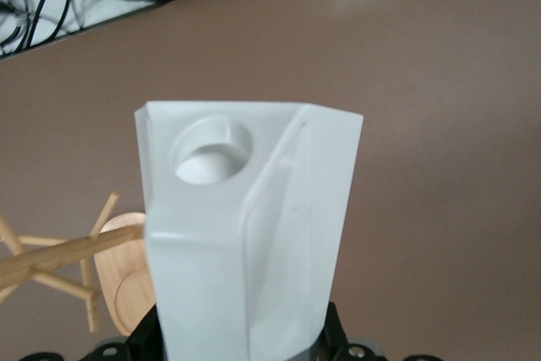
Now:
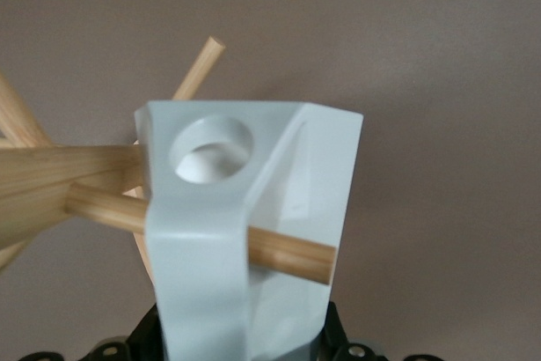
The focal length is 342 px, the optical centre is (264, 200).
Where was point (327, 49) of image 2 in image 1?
hidden
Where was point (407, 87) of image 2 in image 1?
hidden
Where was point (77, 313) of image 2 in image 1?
[63, 335]
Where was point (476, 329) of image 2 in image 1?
hidden
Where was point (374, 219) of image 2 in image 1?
hidden
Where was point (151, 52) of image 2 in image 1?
[116, 170]
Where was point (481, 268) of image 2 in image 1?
[344, 313]
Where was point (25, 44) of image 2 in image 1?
[44, 168]
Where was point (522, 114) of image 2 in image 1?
[361, 203]
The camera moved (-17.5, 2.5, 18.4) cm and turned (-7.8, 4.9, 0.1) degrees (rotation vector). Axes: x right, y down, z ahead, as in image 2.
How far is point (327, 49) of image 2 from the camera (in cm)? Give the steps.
Match in image 1: hidden, so can't triangulate
Depth by eye ≈ 34.5 cm
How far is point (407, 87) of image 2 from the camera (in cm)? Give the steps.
Match in image 1: hidden, so can't triangulate
Depth by eye ≈ 35.8 cm
